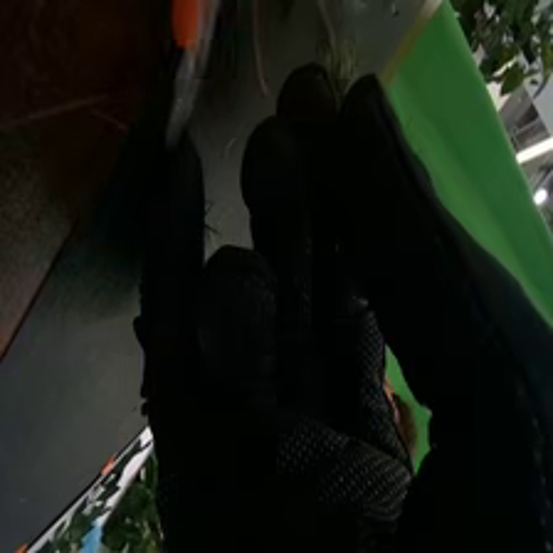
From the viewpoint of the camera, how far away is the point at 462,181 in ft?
4.172

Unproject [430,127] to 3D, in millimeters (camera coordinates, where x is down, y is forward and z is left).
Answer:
(-379, 1265, -691)

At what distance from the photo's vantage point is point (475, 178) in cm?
126.6

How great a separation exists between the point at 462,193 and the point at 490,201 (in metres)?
0.122

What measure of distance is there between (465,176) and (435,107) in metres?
0.225

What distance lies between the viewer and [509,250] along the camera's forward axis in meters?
1.274

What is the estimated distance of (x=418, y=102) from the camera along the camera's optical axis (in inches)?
49.69

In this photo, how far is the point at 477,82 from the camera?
4.099 feet

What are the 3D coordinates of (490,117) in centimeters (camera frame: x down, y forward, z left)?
(-39.8, 124.3, -94.8)

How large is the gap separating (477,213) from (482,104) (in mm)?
274

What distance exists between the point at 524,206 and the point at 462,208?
0.862 feet

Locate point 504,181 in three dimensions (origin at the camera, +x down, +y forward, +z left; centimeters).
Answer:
(-23.8, 125.3, -102.2)

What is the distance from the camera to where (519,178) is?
1243mm

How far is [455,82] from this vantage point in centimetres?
125.5

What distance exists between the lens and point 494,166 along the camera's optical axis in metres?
1.252

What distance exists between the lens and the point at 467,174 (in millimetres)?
1267

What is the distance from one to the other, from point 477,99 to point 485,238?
1.165ft

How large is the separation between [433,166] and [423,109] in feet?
0.501
